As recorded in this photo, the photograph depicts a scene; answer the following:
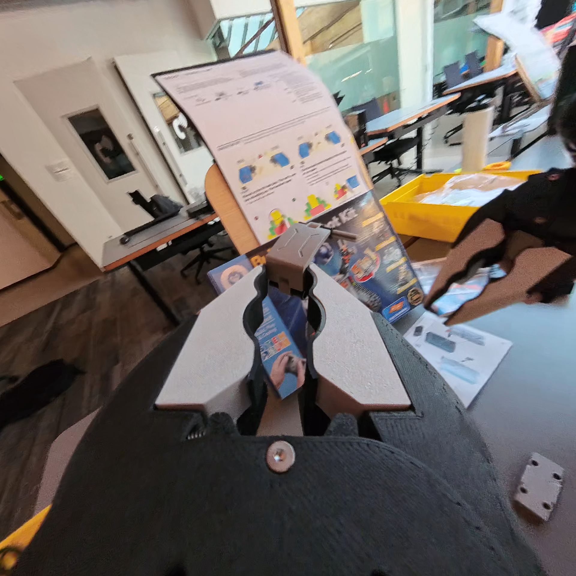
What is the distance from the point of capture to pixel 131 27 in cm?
310.5

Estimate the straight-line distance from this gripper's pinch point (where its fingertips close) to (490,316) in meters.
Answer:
0.428

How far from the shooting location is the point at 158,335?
1.983 metres

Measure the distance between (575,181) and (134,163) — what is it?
4.464m

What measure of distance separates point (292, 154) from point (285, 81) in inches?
5.82

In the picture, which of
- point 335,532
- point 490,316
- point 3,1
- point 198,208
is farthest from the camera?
point 3,1

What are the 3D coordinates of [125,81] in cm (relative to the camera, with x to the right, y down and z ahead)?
(-212.3, -270.0, 315.8)

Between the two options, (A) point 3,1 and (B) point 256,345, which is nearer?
(B) point 256,345

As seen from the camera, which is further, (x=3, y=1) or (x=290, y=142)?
(x=3, y=1)

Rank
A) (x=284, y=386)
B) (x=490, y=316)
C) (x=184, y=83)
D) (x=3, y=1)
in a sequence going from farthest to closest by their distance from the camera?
(x=3, y=1) → (x=184, y=83) → (x=490, y=316) → (x=284, y=386)

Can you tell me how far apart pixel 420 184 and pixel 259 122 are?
580 millimetres

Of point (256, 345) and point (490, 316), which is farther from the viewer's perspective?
point (490, 316)

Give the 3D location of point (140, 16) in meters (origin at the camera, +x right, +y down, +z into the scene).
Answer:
(-1.908, -3.507, 3.126)

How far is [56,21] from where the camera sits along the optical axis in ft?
9.054

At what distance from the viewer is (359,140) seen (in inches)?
83.38

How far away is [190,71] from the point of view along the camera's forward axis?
45.1cm

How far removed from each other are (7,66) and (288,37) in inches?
124.02

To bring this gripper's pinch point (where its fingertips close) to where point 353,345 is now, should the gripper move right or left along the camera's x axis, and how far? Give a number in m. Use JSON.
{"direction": "right", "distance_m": 0.022}

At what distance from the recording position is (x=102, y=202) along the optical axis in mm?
3535

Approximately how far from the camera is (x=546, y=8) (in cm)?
400.1

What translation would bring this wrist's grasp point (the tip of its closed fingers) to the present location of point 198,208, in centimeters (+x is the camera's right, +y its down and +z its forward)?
(-59.9, -51.7, 146.5)

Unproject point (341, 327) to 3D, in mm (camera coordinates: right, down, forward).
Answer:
(20, 14, 88)

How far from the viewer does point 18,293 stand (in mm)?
4619

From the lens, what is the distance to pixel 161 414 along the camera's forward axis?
0.203ft

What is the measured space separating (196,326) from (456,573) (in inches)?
3.32

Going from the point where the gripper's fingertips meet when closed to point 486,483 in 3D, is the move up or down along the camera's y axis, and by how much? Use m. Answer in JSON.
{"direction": "down", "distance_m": 0.054}

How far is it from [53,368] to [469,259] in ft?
8.634
